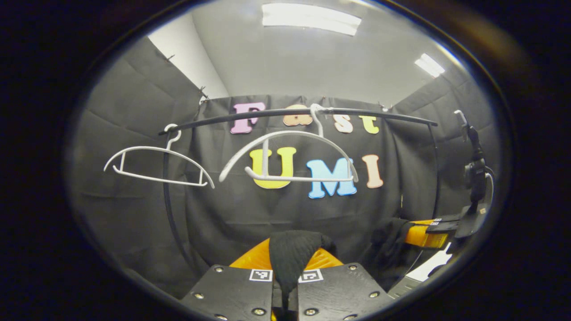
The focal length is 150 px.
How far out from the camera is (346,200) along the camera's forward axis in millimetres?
850

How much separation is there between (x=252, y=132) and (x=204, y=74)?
1.735 m

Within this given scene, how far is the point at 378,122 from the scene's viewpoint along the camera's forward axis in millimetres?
1012

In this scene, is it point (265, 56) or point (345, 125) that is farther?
point (265, 56)

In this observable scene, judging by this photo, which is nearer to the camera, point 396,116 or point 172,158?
point 396,116

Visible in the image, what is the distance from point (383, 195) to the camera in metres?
0.833

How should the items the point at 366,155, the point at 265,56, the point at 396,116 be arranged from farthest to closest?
the point at 265,56
the point at 366,155
the point at 396,116

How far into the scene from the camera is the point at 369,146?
37.87 inches

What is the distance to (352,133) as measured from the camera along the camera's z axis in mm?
1015

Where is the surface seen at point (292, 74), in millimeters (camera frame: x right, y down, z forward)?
(142, -1849, 2190)

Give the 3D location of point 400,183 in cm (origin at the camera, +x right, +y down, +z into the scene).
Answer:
(91.2, 19.1, 84.2)

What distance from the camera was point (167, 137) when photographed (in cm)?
33.4

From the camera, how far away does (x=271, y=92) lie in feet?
8.981

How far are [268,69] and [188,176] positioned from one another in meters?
2.406

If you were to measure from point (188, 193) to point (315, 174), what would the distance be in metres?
0.875

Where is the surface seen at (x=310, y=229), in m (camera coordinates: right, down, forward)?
(0.162, 0.482, 0.792)

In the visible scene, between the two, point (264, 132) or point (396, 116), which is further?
point (264, 132)

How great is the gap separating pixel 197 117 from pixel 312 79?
219.4cm

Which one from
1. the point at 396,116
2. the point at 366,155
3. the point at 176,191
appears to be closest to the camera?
the point at 396,116

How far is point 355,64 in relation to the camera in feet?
5.265

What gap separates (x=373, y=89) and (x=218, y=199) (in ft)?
10.224

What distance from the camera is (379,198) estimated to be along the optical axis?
0.833 meters

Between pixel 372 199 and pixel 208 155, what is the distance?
1.249m
